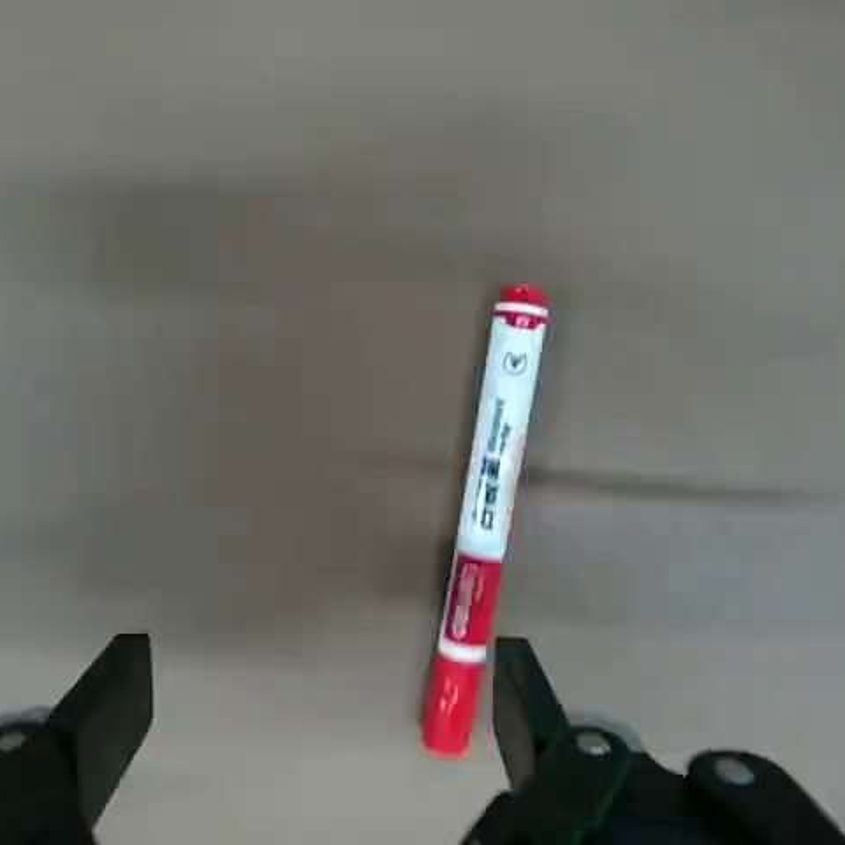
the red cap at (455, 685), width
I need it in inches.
roughly 0.6 inches
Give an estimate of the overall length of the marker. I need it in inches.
roughly 5.6 inches
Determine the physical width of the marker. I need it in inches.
roughly 0.6 inches
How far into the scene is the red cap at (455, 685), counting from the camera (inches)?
roughly 8.0 inches
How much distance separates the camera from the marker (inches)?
roughly 7.5 inches
